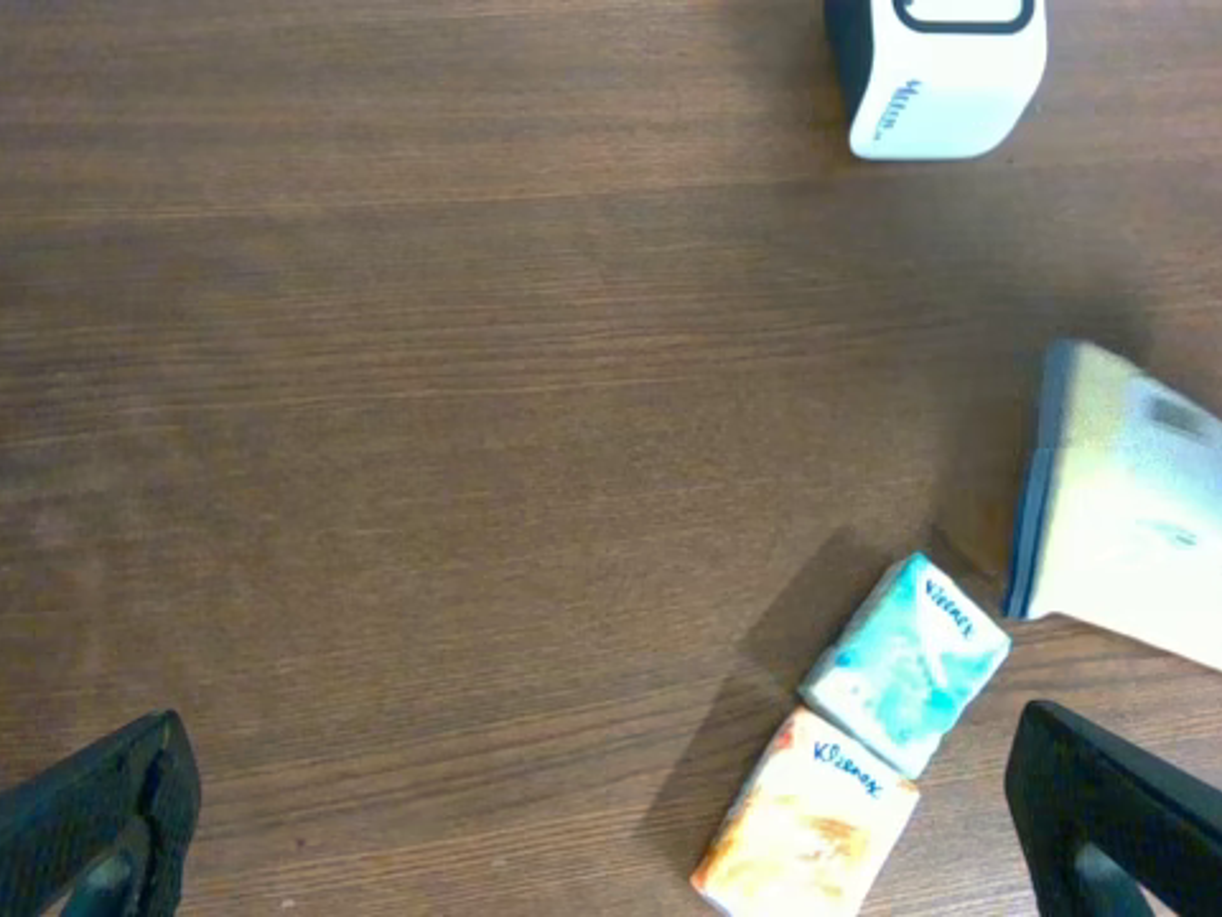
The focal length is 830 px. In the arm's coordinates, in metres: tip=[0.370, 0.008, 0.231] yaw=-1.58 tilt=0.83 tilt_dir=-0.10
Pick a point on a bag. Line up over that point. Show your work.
Bag: at (1179, 520)
Going straight down, the gripper lands at: (545, 771)
Offset right in the image ≈ 0.263 m
Offset up in the image ≈ 0.099 m
Image right, in the arm's axes = (cos(yaw), sin(yaw)) = (cos(-1.58), sin(-1.58)) = (-0.009, -1.000)
Image up, in the arm's axes = (-sin(yaw), cos(yaw)) = (1.000, -0.009)
Move = offset right × image right + offset up × image up = 0.263 × (-0.009, -1.000) + 0.099 × (1.000, -0.009) = (0.097, -0.264) m
Goal = tip + move = (0.370, 0.008) + (0.097, -0.264) = (0.467, -0.256) m
Distance to move = √(0.097² + (-0.264)²) = 0.281 m
Lined up already (within 0.02 m)? 0.281 ≥ 0.02, so no
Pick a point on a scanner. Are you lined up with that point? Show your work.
Scanner: at (940, 72)
Going straight down, the gripper lands at: (545, 771)
Offset right in the image ≈ 0.177 m
Offset up in the image ≈ 0.315 m
Image right, in the arm's axes = (cos(yaw), sin(yaw)) = (cos(-1.58), sin(-1.58)) = (-0.009, -1.000)
Image up, in the arm's axes = (-sin(yaw), cos(yaw)) = (1.000, -0.009)
Move = offset right × image right + offset up × image up = 0.177 × (-0.009, -1.000) + 0.315 × (1.000, -0.009) = (0.313, -0.180) m
Goal = tip + move = (0.370, 0.008) + (0.313, -0.180) = (0.683, -0.172) m
Distance to move = √(0.313² + (-0.180)²) = 0.361 m
Lined up (within 0.02 m)? 0.361 ≥ 0.02, so no
